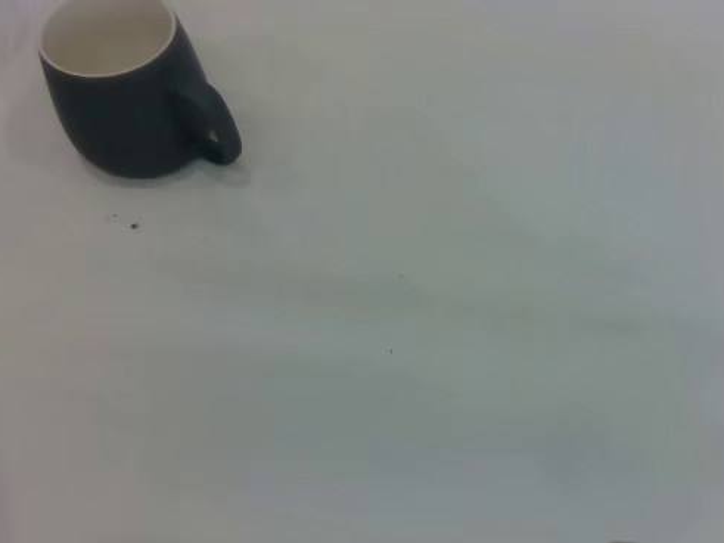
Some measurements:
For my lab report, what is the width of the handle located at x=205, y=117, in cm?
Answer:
It's about 2.8 cm across.
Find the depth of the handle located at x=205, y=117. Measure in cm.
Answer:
It's roughly 54.3 cm from the lens.
